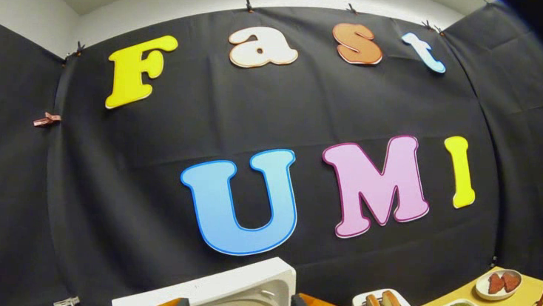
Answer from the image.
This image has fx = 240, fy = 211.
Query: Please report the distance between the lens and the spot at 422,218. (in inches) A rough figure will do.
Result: 26
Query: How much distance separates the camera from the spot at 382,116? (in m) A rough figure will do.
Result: 0.74
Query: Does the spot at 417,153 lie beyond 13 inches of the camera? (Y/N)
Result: Y.
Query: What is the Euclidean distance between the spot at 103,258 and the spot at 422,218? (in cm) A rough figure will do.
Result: 106
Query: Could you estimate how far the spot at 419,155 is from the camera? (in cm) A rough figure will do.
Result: 71
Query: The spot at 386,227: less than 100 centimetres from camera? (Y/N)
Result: Y.
